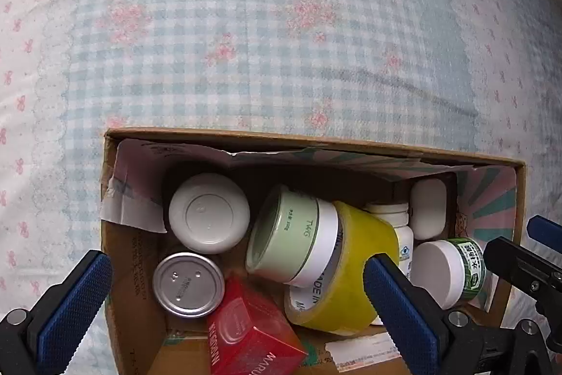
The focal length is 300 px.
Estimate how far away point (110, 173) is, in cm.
14.1
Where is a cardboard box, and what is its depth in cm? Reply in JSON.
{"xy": [137, 352], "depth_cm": 16.1}
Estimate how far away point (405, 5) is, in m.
0.252
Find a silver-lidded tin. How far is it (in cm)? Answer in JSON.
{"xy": [188, 283], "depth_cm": 19.9}
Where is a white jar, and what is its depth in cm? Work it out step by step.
Location: (208, 217)
Opposite edges: (180, 185), (238, 243)
Apparent span = √((238 − 180)² + (243 − 185)²) = 82 px
True span ≈ 5.4 cm
Depth = focal length × true span ÷ apparent span = 300 × 5.4 ÷ 82 = 19.8 cm
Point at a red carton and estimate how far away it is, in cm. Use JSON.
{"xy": [253, 339], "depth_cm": 13.7}
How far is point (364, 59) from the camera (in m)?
0.247
